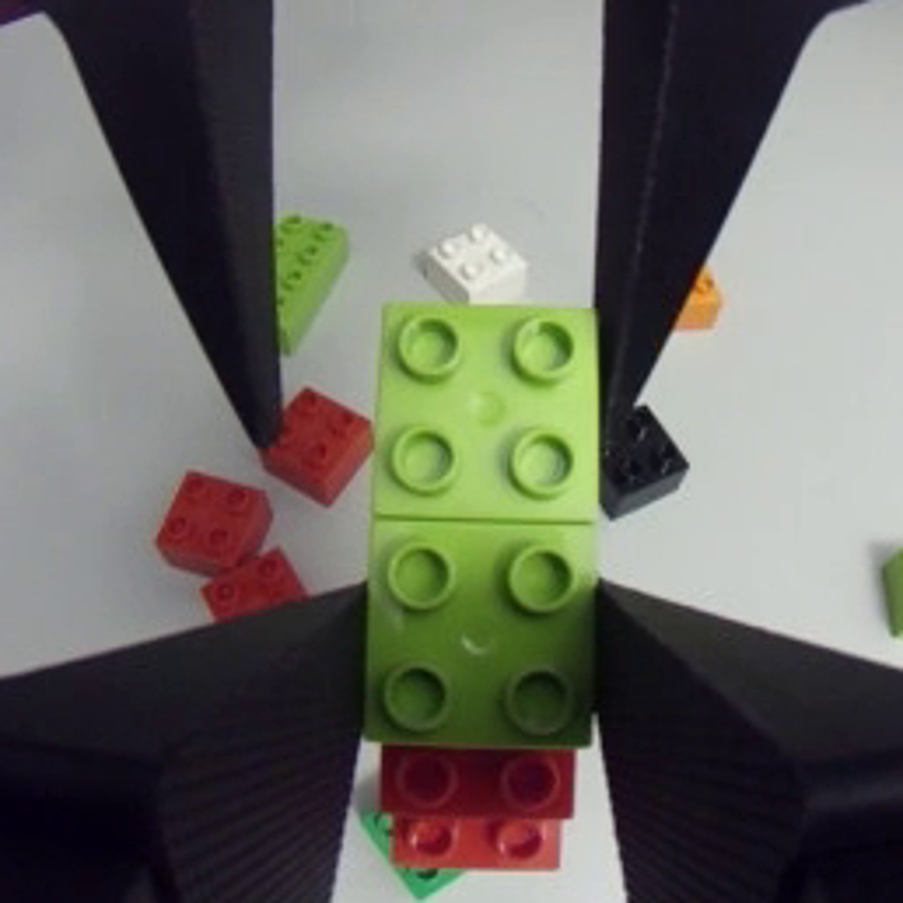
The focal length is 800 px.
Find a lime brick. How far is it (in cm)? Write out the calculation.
Pixel: (488, 404)
Edges: (376, 413), (596, 413)
Size in pixels = 596 - 376 = 220 px
True size: about 3.2 cm
Distance = focal length * true size / size in pixels = 800 * 3.2 / 220 = 11.6 cm
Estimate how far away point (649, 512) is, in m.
0.297
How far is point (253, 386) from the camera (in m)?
0.112
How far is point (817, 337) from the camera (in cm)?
35.6
